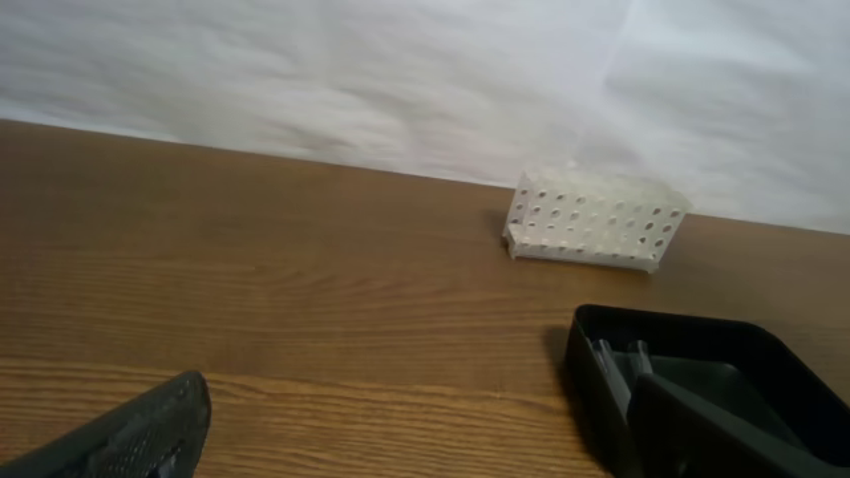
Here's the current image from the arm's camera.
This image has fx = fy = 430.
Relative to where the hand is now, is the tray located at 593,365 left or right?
right
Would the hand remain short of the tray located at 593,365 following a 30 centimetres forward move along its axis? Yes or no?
no
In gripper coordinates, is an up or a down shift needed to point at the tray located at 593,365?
down
